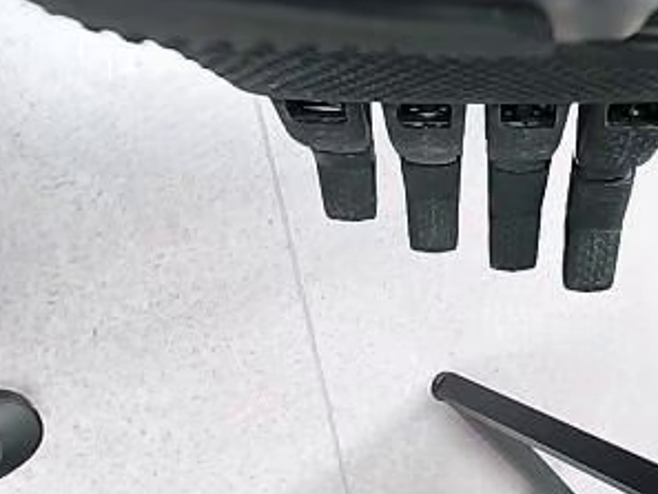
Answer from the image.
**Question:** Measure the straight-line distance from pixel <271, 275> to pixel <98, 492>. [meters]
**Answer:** ~0.215 meters

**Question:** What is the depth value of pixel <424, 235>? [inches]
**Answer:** ~7.1 inches

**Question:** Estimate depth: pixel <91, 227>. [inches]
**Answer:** ~20.9 inches

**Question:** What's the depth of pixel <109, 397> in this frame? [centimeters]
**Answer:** ~54.7 centimeters

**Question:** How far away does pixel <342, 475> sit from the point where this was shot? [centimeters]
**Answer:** ~65.3 centimeters

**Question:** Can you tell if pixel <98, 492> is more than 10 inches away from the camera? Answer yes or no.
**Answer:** yes

